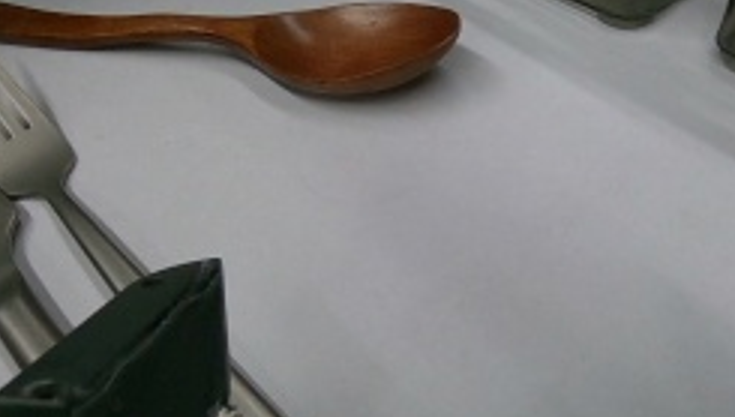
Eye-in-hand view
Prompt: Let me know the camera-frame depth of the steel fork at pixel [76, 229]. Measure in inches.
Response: 6.9in

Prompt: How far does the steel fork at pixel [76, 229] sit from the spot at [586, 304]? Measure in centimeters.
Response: 12.9cm

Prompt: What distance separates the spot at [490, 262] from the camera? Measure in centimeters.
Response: 15.1cm

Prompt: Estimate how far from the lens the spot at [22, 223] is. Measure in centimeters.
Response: 18.2cm

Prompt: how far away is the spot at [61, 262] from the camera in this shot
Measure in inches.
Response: 6.7in

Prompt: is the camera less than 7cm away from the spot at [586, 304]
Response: no

